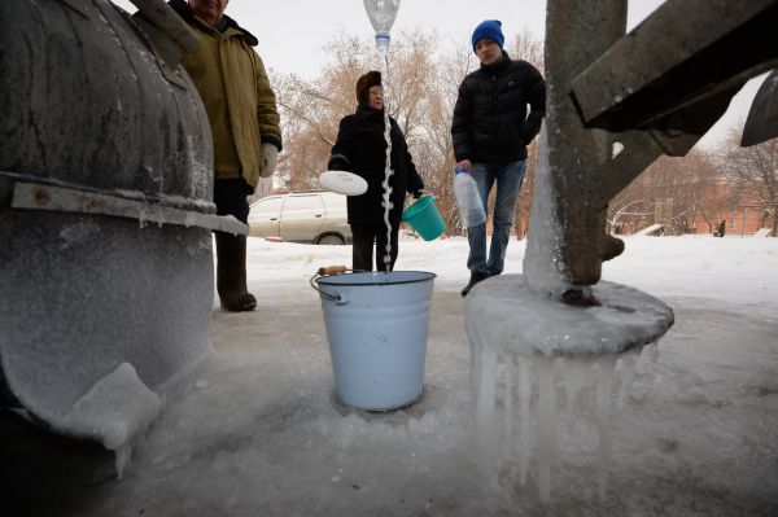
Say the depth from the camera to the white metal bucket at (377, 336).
1.008 m
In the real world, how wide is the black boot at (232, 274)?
0.112 m
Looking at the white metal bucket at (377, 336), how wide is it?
0.301 m
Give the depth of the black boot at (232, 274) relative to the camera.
1.792 m
